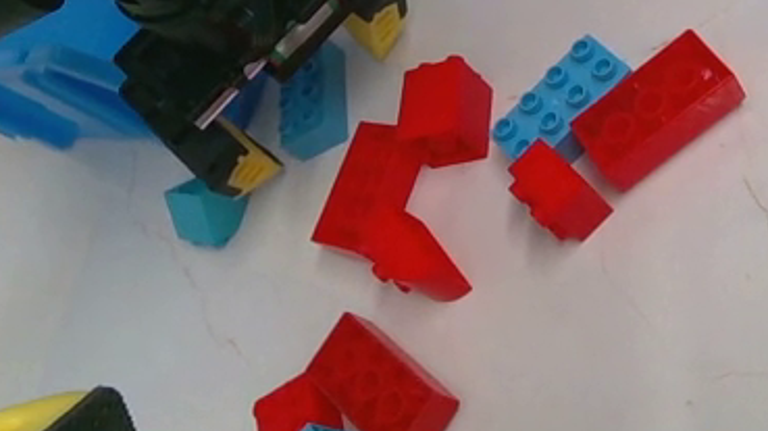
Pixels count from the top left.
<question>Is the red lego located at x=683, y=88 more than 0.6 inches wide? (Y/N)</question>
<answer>Y</answer>
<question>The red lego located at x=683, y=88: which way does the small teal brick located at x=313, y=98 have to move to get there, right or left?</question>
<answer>Right</answer>
